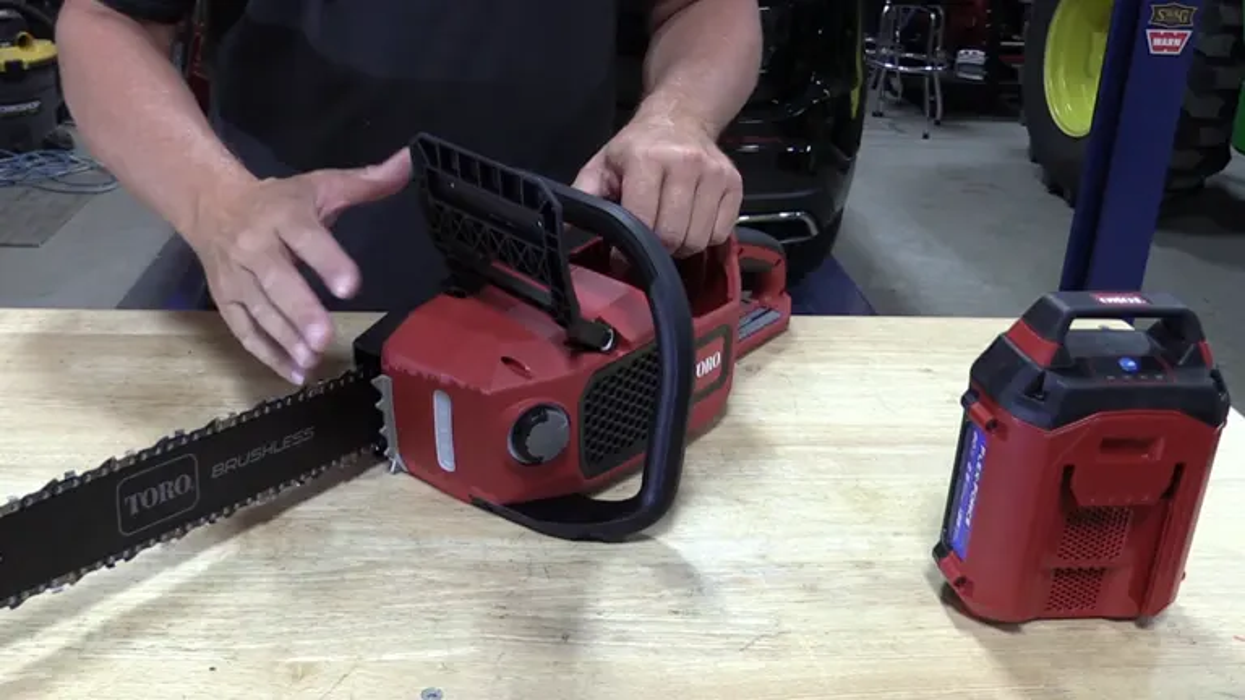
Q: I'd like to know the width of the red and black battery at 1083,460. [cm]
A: 17.7cm
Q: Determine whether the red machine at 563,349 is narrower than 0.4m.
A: yes
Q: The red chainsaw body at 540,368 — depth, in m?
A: 1.253m
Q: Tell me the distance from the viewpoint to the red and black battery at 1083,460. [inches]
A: 44.1in
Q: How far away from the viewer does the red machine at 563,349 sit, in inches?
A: 50.2in
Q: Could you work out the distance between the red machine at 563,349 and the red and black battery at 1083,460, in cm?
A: 39.6cm
